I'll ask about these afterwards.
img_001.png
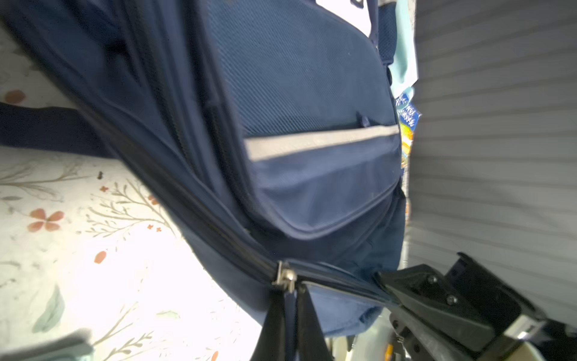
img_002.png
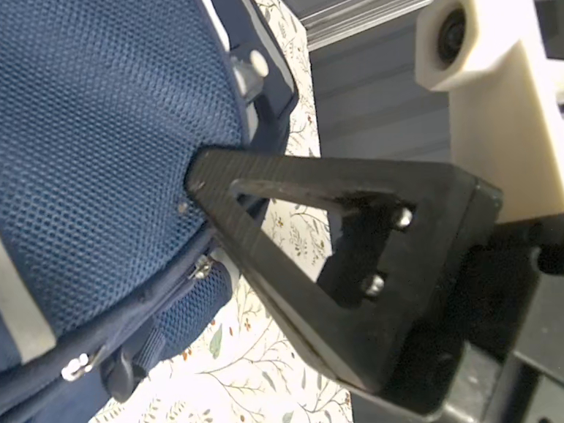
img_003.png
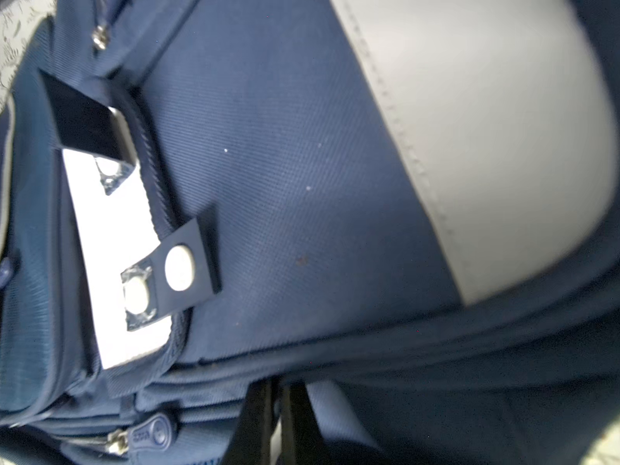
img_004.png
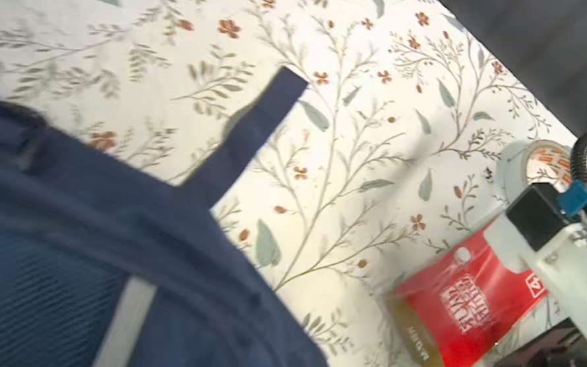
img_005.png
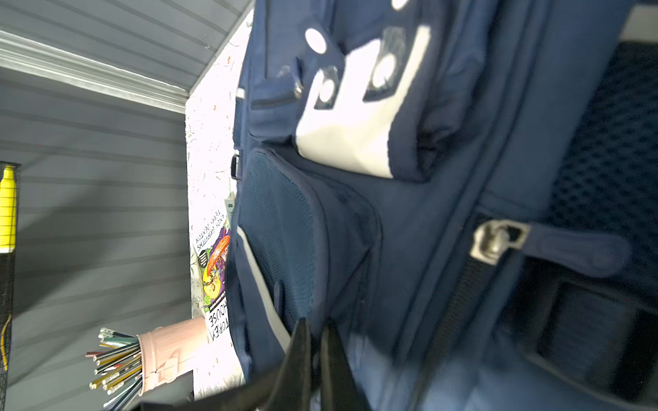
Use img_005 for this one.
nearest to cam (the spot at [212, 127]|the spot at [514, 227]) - The spot at [514, 227]
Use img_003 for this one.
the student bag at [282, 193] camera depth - 0.081 metres
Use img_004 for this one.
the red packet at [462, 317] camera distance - 0.321 metres
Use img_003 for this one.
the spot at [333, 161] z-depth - 0.073 metres
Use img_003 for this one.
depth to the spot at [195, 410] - 0.108 metres
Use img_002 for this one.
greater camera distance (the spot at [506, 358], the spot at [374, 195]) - The spot at [374, 195]
